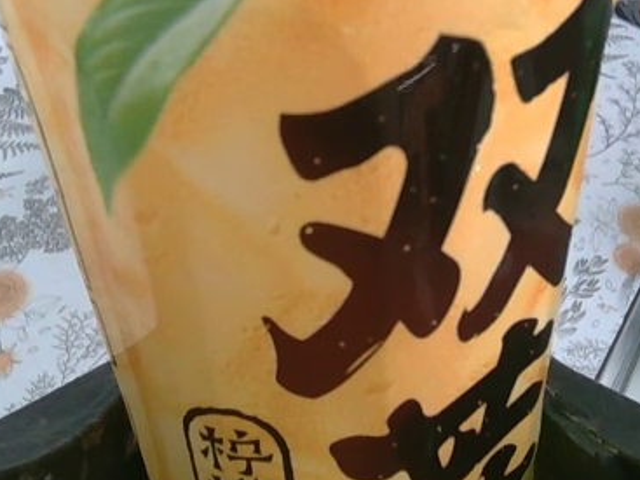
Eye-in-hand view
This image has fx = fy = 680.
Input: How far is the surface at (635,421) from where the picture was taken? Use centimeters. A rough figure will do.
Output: Looks like 8 cm.
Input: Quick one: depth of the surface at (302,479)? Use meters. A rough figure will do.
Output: It's about 0.07 m away.
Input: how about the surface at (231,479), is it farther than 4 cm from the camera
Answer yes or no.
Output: Yes
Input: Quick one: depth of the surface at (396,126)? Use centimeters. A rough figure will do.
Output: It's 5 cm away.
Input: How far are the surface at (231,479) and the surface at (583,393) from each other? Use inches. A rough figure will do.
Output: Close to 2 in.
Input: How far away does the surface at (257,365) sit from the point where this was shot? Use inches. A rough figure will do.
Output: I'd estimate 2 in.
